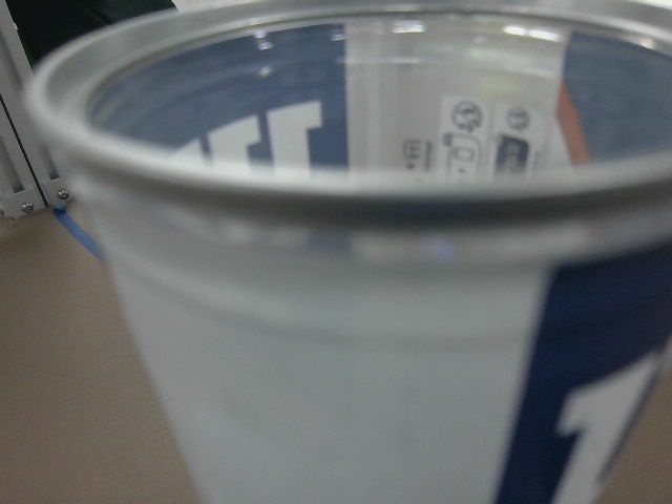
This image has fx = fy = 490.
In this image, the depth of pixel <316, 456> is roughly 0.12 metres.
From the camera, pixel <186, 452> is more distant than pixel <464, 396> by 0.12 metres.
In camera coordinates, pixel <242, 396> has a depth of 0.13 metres.
